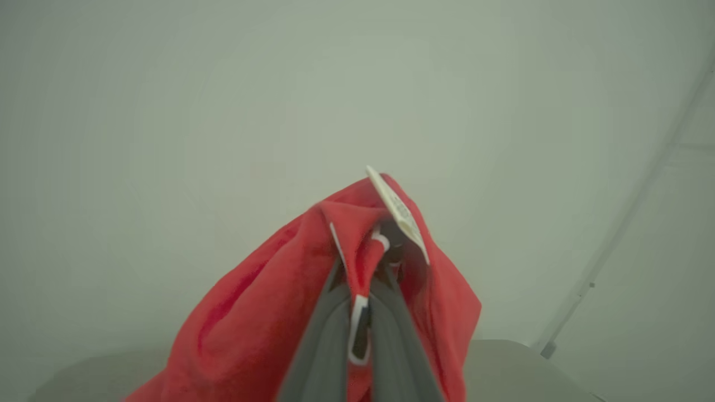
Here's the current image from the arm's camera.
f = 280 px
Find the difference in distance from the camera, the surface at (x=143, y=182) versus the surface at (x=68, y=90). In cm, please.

7.4 cm

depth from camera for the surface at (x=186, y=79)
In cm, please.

36.3 cm

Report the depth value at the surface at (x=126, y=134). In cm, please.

36.3 cm

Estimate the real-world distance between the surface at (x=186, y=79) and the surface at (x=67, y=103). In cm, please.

13.9 cm

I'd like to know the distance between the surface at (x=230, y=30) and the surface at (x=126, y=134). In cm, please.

19.5 cm

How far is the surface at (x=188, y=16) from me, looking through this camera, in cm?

34.1 cm

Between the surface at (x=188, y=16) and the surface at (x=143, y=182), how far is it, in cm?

23.3 cm

